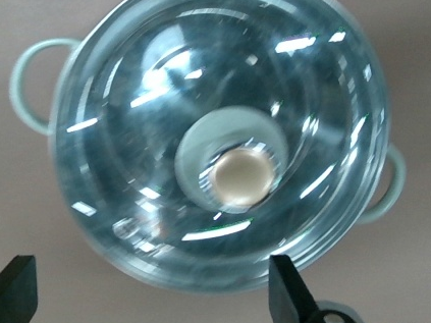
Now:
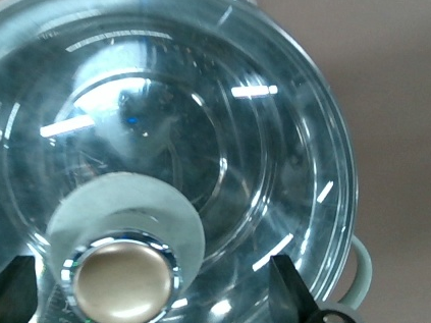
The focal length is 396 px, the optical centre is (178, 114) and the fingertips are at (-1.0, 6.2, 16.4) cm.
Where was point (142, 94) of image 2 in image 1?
[210, 59]
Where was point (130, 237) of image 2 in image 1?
[242, 146]
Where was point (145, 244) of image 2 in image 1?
[251, 150]
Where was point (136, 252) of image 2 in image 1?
[246, 156]
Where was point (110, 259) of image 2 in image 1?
[231, 163]
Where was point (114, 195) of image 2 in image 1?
[223, 122]
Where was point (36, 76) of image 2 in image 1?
[134, 56]
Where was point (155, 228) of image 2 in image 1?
[255, 140]
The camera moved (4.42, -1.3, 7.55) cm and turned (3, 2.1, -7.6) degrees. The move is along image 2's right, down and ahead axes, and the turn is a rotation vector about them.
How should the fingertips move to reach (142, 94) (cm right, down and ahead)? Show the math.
Match in image 1: (210, 59)
Lens distortion: small
With the camera's turn undone = (210, 59) rotated by (-3, -2.1, 7.6) degrees = (201, 84)
Shift in x = 201 − 142 = 59 px
Pixels from centre = 201 − 178 = 23 px
Depth = (focal length × move right − pixels from centre × move ahead) / shift = (396 × 4.42 − 23 × 7.55) / 59 = (1750.32 − 173.65) / 59 = 1576.67 / 59 = 26.7 cm
Right of the camera = (x − centre x) × depth / focal length = (142 − 178) × 26.7 / 396 = -2.4 cm
Down from the camera = (y − centre y) × depth / focal length = (94 − 114) × 26.7 / 396 = -1.3 cm
From the fingertips = (right, down, depth) − fingertips = (-2.4, -1.3, 26.7) − (-1.0, 6.2, 16.4) = (-1.4, -7.5, 10.3) cm
Between the fingers? no
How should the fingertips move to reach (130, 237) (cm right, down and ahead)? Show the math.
Match in image 1: (242, 146)
Lens distortion: small
With the camera's turn undone = (242, 146) rotated by (-3, -2.1, 7.6) degrees = (221, 174)
Shift in x = 221 − 130 = 91 px
Pixels from centre = 221 − 178 = 43 px
Depth = (focal length × move right − pixels from centre × move ahead) / shift = (396 × 4.42 − 43 × 7.55) / 91 = (1750.32 − 324.65) / 91 = 1425.67 / 91 = 15.7 cm
Right of the camera = (x − centre x) × depth / focal length = (130 − 178) × 15.7 / 396 = -1.9 cm
Down from the camera = (y − centre y) × depth / focal length = (237 − 114) × 15.7 / 396 = 4.9 cm
From the fingertips = (right, down, depth) − fingertips = (-1.9, 4.9, 15.7) − (-1.0, 6.2, 16.4) = (-0.9, -1.3, -0.7) cm
Between the fingers? maybe
